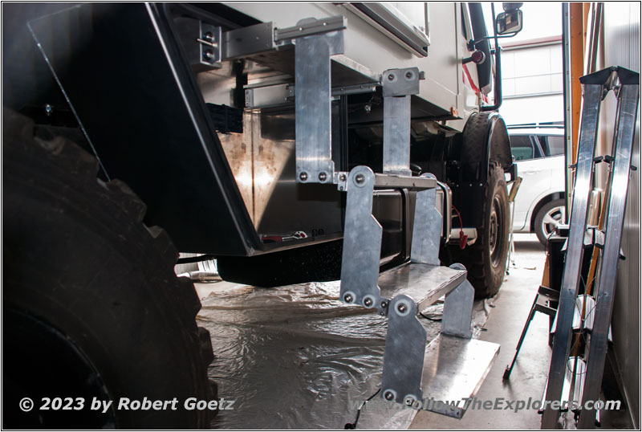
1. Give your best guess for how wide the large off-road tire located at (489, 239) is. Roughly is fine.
Something like 0.4 meters.
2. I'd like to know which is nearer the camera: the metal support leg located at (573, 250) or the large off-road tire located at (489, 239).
Pretty sure it's the metal support leg.
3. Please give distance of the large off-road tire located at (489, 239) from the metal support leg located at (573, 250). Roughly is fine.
About 1.8 meters apart.
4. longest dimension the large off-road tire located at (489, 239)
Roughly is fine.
around 1.1 meters
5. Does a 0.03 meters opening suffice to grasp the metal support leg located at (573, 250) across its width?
nope
